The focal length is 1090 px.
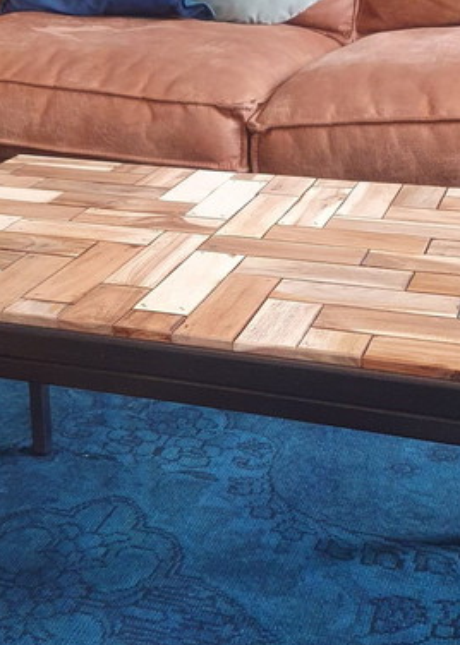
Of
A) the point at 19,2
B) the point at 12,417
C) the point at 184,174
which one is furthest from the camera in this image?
the point at 19,2

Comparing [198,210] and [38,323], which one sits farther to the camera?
[198,210]

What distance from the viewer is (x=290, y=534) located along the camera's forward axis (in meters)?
1.30

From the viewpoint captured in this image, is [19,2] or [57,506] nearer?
[57,506]

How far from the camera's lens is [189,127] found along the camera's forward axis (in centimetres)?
169

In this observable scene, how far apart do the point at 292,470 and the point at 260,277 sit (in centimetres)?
54

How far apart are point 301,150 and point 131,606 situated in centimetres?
78

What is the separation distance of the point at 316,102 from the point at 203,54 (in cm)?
26

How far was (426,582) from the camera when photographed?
48.0 inches

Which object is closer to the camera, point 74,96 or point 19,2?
point 74,96

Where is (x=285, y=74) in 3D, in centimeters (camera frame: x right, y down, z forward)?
(9, -42, 183)

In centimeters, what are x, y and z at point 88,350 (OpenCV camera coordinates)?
(-11, 2, 85)

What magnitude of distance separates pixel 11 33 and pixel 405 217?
1104mm

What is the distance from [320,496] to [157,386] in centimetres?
59

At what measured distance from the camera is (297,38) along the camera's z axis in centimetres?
203

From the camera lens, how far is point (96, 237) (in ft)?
3.51

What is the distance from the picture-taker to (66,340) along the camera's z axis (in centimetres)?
85

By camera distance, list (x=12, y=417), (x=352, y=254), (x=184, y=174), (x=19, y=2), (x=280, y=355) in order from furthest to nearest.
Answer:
(x=19, y=2), (x=12, y=417), (x=184, y=174), (x=352, y=254), (x=280, y=355)

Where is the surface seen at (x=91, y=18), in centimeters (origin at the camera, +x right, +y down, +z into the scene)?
(-28, -62, 219)

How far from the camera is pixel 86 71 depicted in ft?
5.85

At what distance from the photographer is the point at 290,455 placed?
1479mm

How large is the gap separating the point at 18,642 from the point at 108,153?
0.88 metres

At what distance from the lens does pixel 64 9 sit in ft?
7.21
